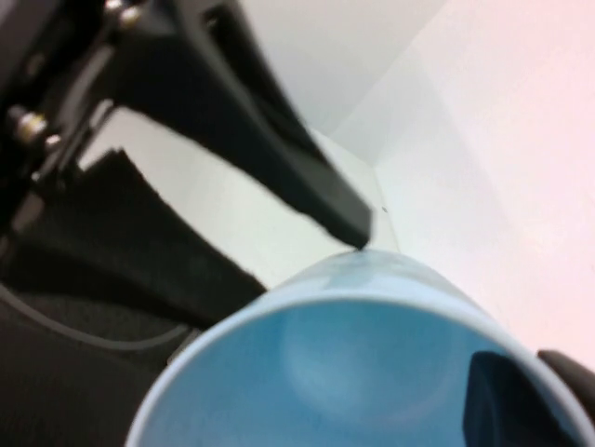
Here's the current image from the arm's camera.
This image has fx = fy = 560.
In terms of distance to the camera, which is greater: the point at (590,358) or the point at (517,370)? point at (590,358)
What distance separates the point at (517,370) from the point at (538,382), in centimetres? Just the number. 0.5
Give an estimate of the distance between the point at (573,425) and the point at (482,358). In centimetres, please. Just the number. 2.5
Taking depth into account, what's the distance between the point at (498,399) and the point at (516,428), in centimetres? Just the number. 1.0
